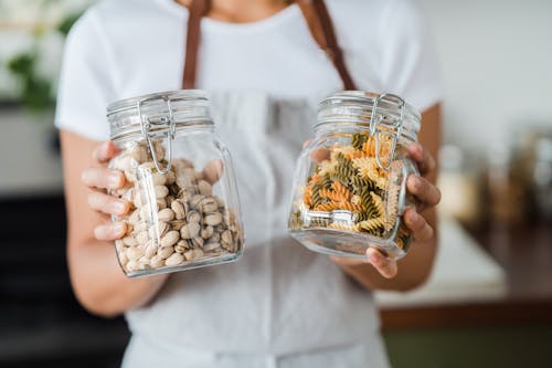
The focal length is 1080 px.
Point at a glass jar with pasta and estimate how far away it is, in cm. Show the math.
Pixel: (357, 177)
Opposite edges: (339, 254), (374, 95)
Size in pixels = √((374 - 339)² + (254 - 95)²) = 163 px
Physical size ≈ 13.7 cm
Distance = focal length · physical size / size in pixels = 1080 · 13.7 / 163 = 90.8 cm
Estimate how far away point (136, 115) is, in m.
0.907
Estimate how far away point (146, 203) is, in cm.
89.5
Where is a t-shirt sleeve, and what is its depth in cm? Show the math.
Pixel: (85, 81)
Opposite edges: (84, 136), (88, 10)
Size in pixels = √((88 - 84)² + (136 - 10)²) = 126 px
Physical size ≈ 12.4 cm
Distance = focal length · physical size / size in pixels = 1080 · 12.4 / 126 = 106.3 cm
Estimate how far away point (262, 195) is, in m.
1.061
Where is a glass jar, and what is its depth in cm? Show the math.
Pixel: (173, 185)
Opposite edges: (158, 94), (187, 269)
Size in pixels = √((187 - 158)² + (269 - 94)²) = 177 px
Physical size ≈ 14.9 cm
Distance = focal length · physical size / size in pixels = 1080 · 14.9 / 177 = 90.9 cm
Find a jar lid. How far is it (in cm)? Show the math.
Pixel: (158, 112)
Opposite edges: (107, 118), (208, 104)
Size in pixels = √((208 - 107)² + (118 - 104)²) = 102 px
Physical size ≈ 8.6 cm
Distance = focal length · physical size / size in pixels = 1080 · 8.6 / 102 = 91.1 cm
